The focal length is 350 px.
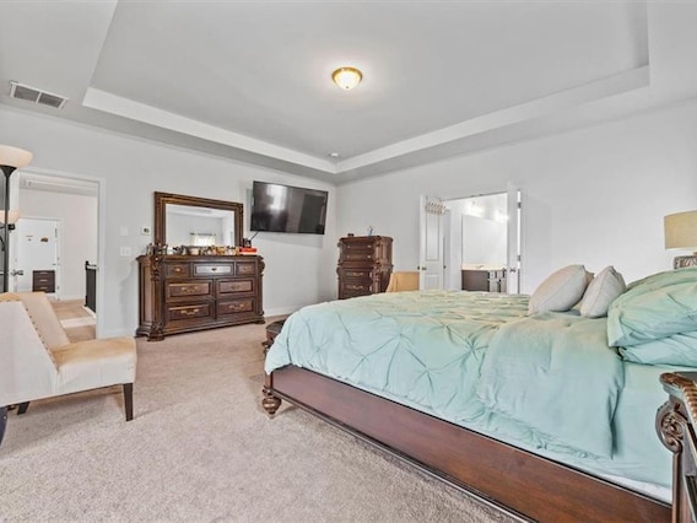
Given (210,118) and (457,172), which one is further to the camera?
(457,172)

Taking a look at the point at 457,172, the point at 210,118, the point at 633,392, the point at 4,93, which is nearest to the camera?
the point at 633,392

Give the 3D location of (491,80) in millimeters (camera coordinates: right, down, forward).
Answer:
(1373, -1737, 3356)

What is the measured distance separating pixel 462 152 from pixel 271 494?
4.70m

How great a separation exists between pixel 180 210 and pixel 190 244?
19.9 inches

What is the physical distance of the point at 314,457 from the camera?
1.80 m

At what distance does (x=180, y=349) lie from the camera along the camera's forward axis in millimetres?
3882

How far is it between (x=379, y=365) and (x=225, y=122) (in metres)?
3.97

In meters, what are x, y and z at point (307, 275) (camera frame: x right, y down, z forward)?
(-0.77, 0.26, 6.63)

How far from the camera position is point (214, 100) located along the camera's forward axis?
3.84m

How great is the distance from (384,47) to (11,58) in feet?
9.63

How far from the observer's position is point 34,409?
7.85 ft

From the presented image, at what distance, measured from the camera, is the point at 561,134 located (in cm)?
414

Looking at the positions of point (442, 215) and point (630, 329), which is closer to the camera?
point (630, 329)

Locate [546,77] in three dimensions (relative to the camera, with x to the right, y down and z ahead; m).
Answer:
(1.87, -1.73, 3.30)

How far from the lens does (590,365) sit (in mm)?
1122

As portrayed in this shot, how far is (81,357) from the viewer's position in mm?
2097

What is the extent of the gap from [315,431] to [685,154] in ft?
13.8

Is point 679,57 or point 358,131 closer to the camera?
point 679,57

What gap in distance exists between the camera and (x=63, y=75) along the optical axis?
10.1 feet

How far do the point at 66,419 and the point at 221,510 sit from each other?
150cm

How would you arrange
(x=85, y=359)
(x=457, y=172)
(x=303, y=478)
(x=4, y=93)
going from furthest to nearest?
(x=457, y=172) → (x=4, y=93) → (x=85, y=359) → (x=303, y=478)

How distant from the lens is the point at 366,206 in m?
6.47
